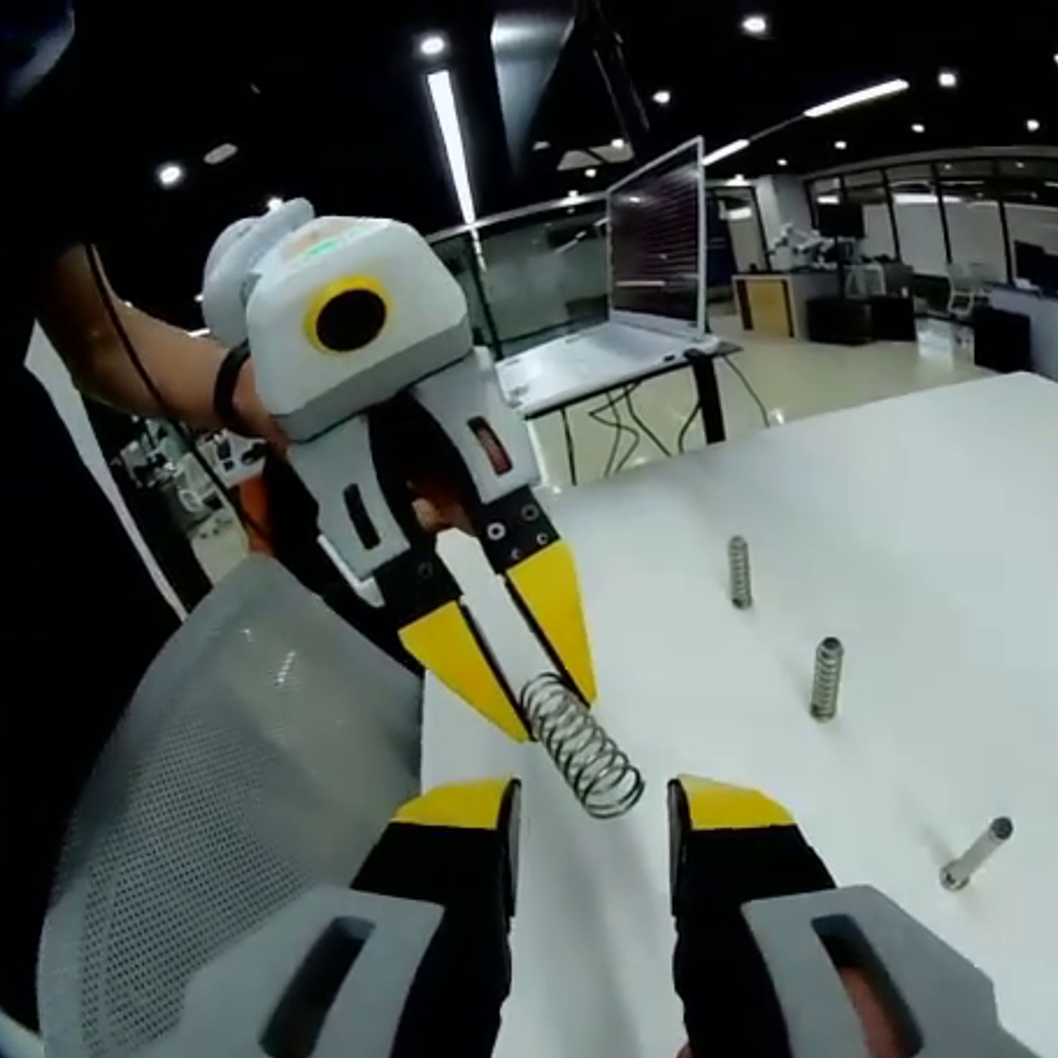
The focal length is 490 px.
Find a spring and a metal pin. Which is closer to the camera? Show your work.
Spring: pixel (603, 780), depth ≈ 11.5 cm
Metal pin: pixel (831, 652), depth ≈ 23.1 cm
Depths: 11.5 < 23.1
Closer to the camera: spring
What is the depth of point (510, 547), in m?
0.149
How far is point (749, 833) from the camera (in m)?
0.079
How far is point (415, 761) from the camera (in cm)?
33.2
